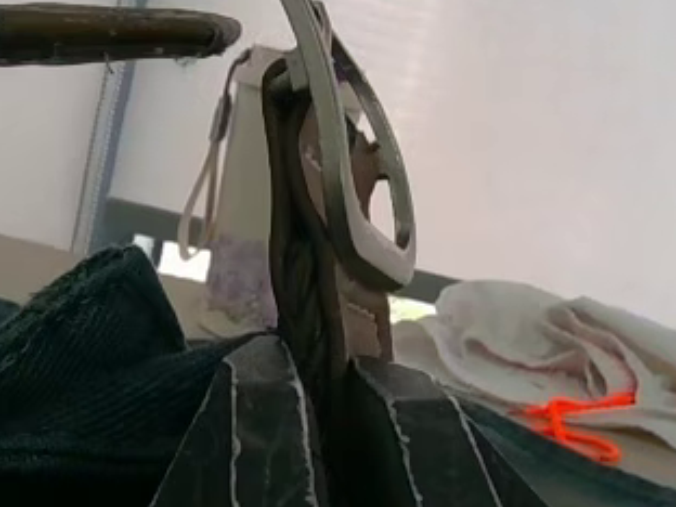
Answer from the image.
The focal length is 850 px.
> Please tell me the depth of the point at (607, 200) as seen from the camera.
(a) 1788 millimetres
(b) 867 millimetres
b
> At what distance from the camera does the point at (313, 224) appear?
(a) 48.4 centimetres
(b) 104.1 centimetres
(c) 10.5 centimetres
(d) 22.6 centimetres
c
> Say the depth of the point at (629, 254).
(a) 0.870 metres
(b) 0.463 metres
a
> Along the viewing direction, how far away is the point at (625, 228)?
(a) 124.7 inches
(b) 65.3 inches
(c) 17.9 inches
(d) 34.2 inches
d
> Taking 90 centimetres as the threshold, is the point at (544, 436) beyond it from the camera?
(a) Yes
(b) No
b
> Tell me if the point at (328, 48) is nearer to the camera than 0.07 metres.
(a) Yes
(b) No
b
